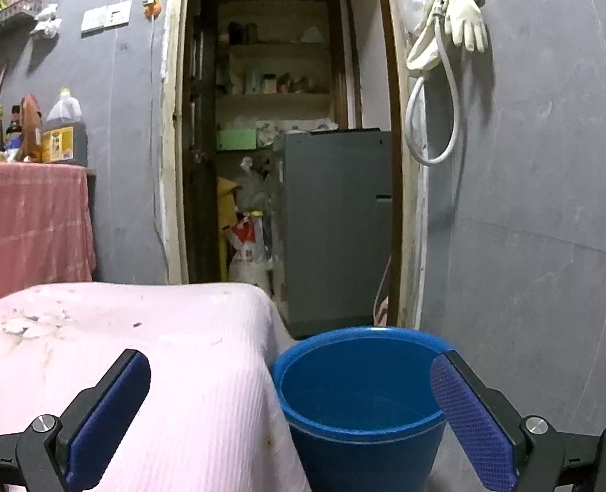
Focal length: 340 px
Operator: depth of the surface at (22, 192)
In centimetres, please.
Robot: The surface at (22, 192) is at a depth of 48.9 centimetres.
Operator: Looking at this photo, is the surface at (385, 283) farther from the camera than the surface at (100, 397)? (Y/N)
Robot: Y
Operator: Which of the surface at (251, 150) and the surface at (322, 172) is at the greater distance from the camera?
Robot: Of the two, the surface at (251, 150) and the surface at (322, 172), the farther is the surface at (251, 150).
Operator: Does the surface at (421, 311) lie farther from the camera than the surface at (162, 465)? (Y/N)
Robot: Y
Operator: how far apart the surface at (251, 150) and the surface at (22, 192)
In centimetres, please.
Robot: The vector from the surface at (251, 150) to the surface at (22, 192) has a length of 154.1 centimetres.
